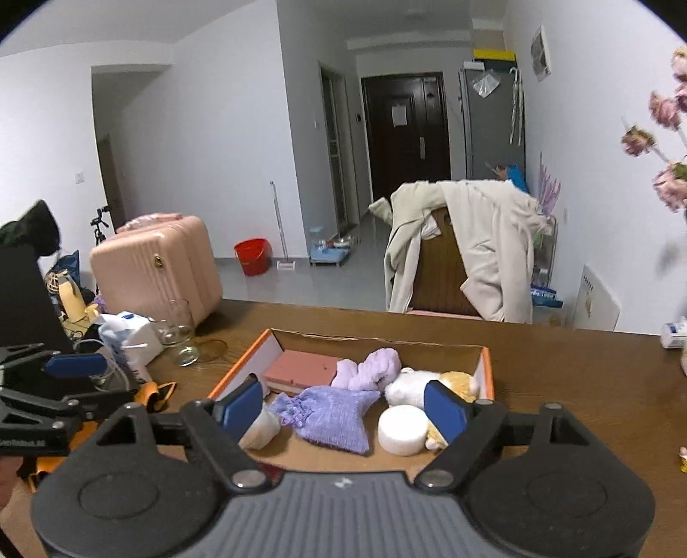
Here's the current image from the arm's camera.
Question: Work out which of the tissue pack at 129,339 and the white foam cylinder at 404,429 is closer to the camera.
Options: the white foam cylinder | the tissue pack
Answer: the white foam cylinder

Question: Does the spot at 442,129 appear deeper in the image than the pink sponge block at 301,369?
Options: No | Yes
Answer: Yes

Question: Distance of the orange-edged cardboard box at 485,365 from the lens?
Options: 29in | 14in
Answer: 14in

Question: how far is the orange-edged cardboard box at 485,365 from the purple knit pouch at 333,416 in real life
Options: 5in | 8in
Answer: 8in

Question: I need to know which is nearer the camera, the spot at 427,429 or the lilac fuzzy roll at 369,374.
Options: the spot at 427,429 | the lilac fuzzy roll at 369,374
Answer: the spot at 427,429

